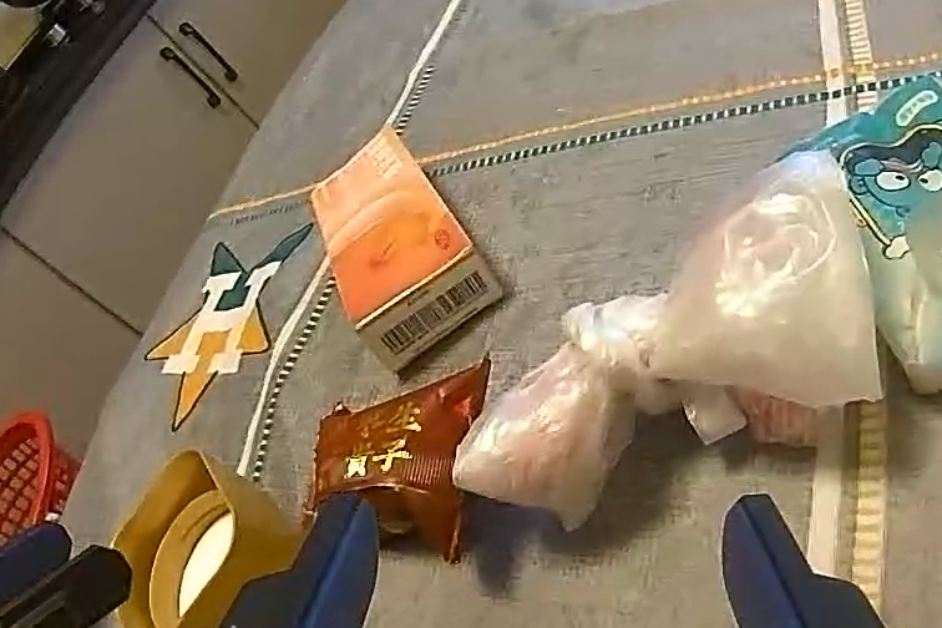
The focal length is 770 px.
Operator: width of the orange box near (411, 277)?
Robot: It measures about 46 mm.
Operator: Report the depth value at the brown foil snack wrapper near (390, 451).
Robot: Approximately 188 mm.
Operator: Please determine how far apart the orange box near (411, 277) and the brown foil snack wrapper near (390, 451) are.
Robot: About 67 mm.
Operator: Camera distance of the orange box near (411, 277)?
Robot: That's 237 mm.
